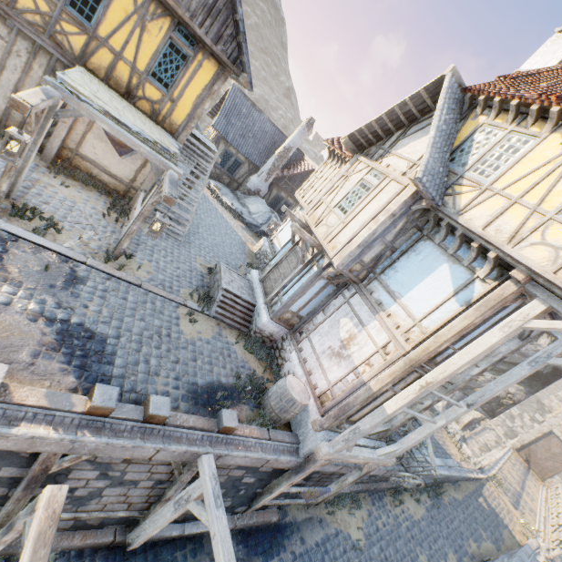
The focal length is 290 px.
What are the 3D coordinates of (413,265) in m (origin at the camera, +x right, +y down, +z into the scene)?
(3.71, -0.44, 8.15)

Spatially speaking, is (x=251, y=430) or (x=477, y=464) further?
(x=477, y=464)

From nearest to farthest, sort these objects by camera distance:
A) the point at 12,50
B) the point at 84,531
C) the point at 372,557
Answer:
the point at 84,531, the point at 12,50, the point at 372,557

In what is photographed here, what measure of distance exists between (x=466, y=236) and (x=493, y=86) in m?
4.32

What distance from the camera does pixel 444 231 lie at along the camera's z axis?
7.61 metres

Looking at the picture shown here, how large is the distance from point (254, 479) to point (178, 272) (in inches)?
262

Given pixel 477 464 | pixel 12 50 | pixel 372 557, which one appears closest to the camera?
pixel 12 50

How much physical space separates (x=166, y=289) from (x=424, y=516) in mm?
14382

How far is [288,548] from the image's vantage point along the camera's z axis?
8.82m

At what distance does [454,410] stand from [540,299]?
4.15 metres

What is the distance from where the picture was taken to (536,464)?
95.8ft

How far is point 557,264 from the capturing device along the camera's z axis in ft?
17.6

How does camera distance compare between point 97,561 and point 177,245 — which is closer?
point 97,561

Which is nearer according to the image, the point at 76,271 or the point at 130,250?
the point at 76,271

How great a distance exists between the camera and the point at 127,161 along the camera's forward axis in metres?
10.1

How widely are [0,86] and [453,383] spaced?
1541 cm

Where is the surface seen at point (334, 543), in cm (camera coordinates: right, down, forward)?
(176, 862, 973)

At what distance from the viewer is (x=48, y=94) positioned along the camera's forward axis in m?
5.63

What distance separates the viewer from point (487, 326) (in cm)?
750

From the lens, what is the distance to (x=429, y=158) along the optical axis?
7221 mm

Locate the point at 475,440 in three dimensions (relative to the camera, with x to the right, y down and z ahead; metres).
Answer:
(21.54, 17.60, 32.57)

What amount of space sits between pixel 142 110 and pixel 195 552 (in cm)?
1272

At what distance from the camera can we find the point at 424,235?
831 centimetres
